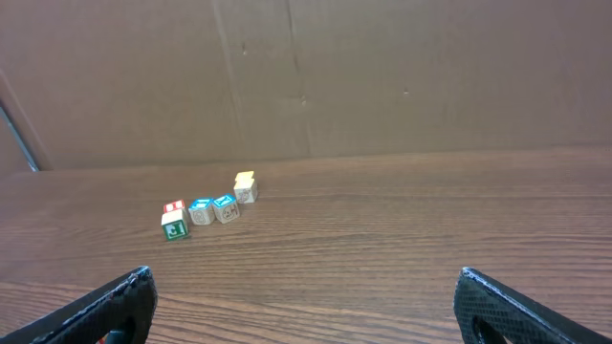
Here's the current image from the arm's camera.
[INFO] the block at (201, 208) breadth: 3.7 centimetres
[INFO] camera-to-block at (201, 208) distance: 46.8 centimetres
